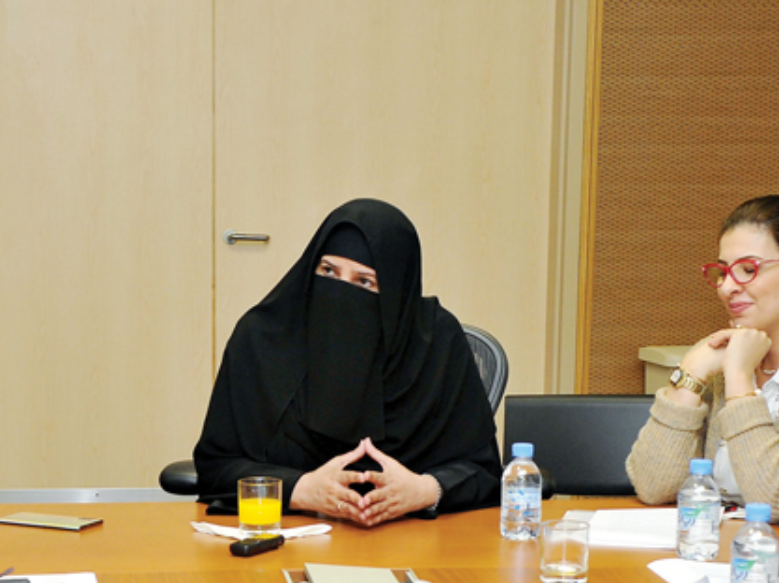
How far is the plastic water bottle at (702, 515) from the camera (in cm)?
279.1
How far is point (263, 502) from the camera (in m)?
2.82
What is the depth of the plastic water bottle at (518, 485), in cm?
287.7
